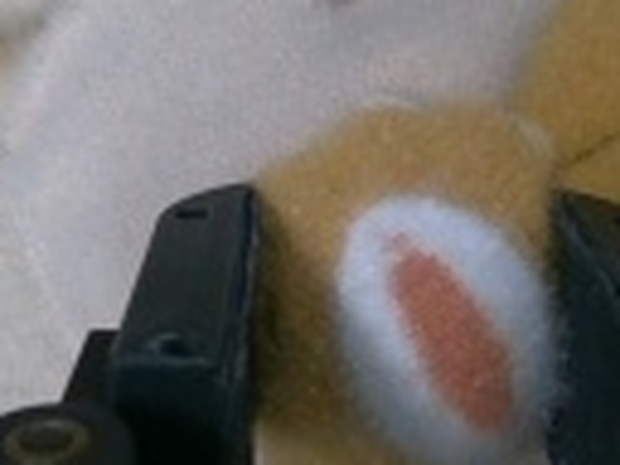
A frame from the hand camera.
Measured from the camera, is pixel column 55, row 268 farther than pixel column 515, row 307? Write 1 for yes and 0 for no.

1

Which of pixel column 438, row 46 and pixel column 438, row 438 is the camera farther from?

Pixel column 438, row 46.

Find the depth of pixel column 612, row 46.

100 mm.

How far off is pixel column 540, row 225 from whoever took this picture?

90 mm.

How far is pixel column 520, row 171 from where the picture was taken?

92 mm.

